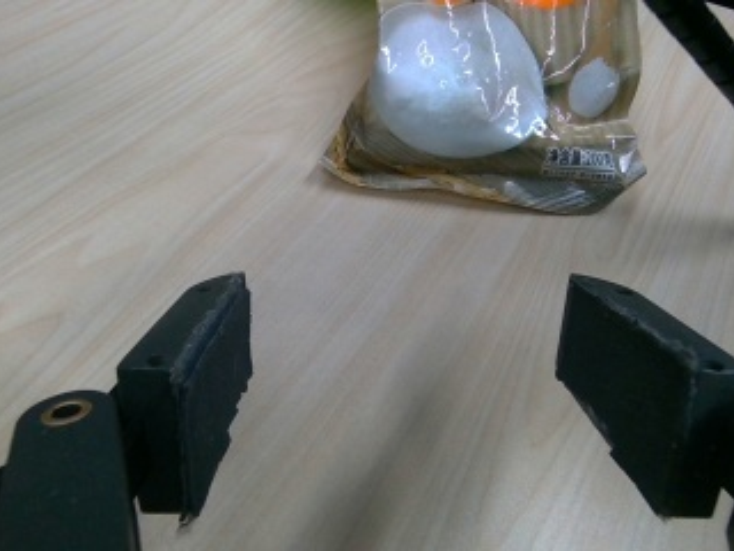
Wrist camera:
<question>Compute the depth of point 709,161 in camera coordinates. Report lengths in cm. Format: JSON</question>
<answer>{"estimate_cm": 26.3}</answer>
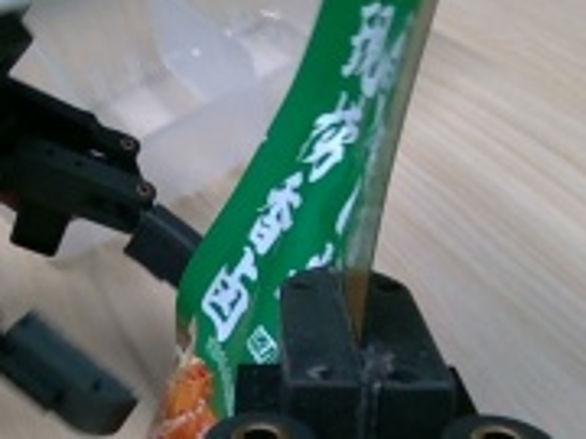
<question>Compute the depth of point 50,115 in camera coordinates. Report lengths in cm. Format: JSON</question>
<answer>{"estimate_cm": 24.5}</answer>
